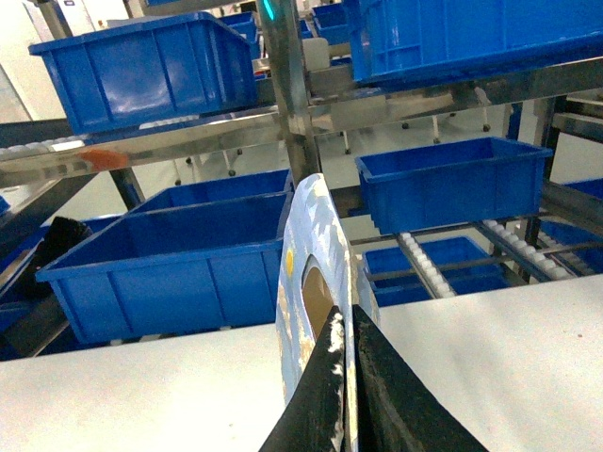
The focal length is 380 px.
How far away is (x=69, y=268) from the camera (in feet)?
2.249

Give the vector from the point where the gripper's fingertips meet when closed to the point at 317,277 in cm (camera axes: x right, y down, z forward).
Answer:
(-0.6, -0.6, 4.3)

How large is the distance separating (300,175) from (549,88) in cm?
31.8

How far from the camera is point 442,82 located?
45.7cm

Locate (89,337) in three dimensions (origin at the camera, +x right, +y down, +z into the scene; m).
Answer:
(-0.438, 0.210, 0.745)

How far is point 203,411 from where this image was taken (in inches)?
20.65

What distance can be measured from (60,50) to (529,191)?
109.2 centimetres

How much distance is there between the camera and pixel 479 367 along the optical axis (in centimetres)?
50.9

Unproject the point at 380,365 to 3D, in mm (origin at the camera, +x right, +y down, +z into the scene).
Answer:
(14, 26, 74)

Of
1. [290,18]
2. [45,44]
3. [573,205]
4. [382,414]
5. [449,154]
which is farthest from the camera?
[449,154]

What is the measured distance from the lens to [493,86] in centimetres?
44.0

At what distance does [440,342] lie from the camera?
553 mm

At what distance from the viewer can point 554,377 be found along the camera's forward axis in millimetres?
477

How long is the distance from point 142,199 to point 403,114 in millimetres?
1101

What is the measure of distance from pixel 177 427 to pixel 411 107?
51.6 cm

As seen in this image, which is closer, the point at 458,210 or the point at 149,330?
the point at 149,330

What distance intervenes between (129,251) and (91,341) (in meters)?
0.294

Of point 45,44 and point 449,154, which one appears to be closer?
point 45,44

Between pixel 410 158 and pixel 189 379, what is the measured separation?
3.089 feet

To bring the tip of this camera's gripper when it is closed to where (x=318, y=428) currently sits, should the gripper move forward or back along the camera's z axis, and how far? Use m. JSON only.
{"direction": "back", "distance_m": 0.039}

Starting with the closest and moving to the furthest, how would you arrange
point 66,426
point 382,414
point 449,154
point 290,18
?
1. point 382,414
2. point 290,18
3. point 66,426
4. point 449,154

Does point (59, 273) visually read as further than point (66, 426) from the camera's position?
Yes

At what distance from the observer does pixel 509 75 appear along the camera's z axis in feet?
1.424

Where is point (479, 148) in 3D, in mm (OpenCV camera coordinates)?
(536, -266, 1204)

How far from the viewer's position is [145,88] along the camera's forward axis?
73.2 centimetres

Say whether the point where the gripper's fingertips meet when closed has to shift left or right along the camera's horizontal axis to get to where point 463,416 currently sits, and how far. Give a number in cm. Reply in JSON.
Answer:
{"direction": "right", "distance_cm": 17.7}

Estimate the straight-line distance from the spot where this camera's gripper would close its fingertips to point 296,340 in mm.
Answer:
77
